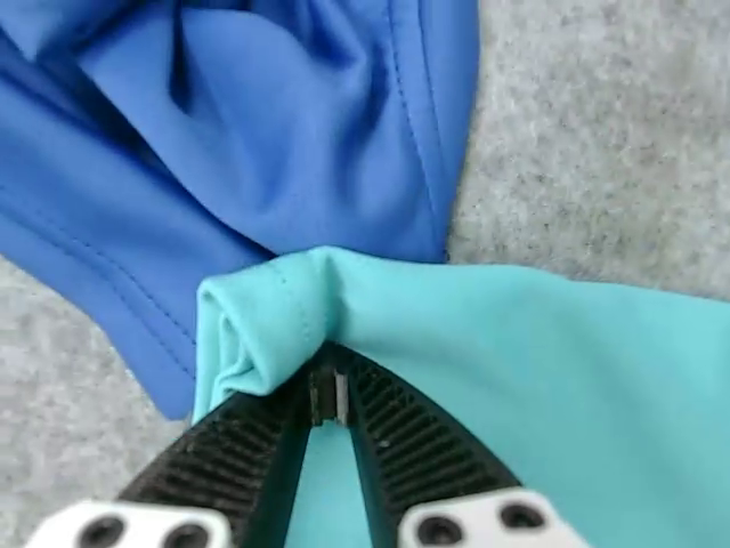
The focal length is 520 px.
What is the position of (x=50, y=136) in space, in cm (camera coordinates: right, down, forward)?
(-6.2, -2.7, 10.6)

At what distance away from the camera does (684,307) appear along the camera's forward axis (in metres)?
0.129

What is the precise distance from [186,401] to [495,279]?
0.075 metres

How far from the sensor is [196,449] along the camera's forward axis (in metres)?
0.090

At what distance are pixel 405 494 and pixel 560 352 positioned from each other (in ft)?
0.215

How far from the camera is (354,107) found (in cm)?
10.2

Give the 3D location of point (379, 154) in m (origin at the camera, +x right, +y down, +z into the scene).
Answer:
(0.005, -0.023, 0.105)

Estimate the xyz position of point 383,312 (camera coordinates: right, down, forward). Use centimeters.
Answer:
(0.7, 1.0, 12.0)

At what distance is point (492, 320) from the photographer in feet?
0.408

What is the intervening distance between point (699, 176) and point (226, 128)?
11.5 centimetres

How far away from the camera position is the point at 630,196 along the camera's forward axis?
0.130 m

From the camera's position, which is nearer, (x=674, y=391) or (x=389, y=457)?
(x=389, y=457)

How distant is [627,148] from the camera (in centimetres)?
12.9

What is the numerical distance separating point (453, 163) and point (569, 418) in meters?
0.072

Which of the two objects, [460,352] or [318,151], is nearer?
[318,151]

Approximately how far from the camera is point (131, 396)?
127mm

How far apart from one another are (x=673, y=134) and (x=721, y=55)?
0.077 feet

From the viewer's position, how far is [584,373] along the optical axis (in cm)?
13.0

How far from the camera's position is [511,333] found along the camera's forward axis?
12.6 centimetres

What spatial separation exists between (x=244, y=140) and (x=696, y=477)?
0.456 ft

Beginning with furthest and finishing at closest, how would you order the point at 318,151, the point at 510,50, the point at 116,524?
the point at 510,50
the point at 318,151
the point at 116,524

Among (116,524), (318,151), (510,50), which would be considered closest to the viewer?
(116,524)

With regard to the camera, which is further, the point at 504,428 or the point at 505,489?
the point at 504,428
